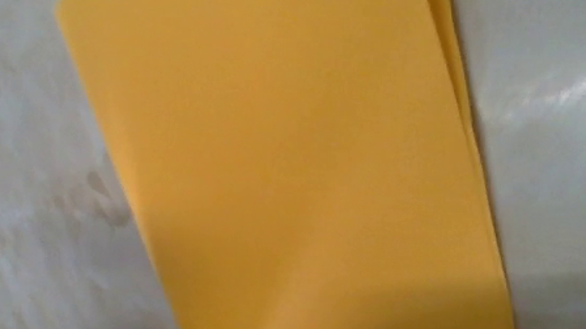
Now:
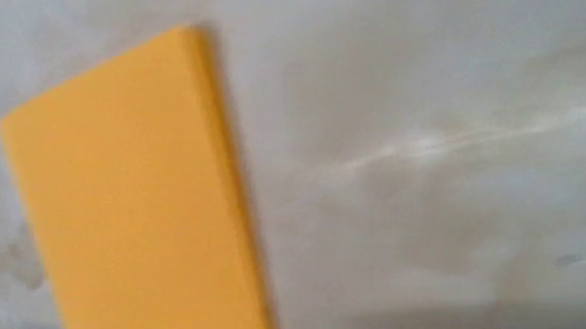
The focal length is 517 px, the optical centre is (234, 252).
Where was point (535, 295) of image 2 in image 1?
out of view
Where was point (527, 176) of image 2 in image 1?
out of view
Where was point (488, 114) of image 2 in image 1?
out of view
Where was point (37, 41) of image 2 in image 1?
out of view
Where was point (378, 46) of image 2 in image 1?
out of view
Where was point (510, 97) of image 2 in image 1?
out of view
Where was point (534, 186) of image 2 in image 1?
out of view
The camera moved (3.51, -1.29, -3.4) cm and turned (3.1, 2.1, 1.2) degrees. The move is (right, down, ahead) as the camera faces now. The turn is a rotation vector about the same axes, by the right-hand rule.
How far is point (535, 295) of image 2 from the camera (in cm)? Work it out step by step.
Same point in image 1: out of view, so can't triangulate
Depth by eye ≈ 6.8 cm
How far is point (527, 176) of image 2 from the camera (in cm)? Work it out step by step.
Same point in image 1: out of view, so can't triangulate
Depth by eye ≈ 6.4 cm
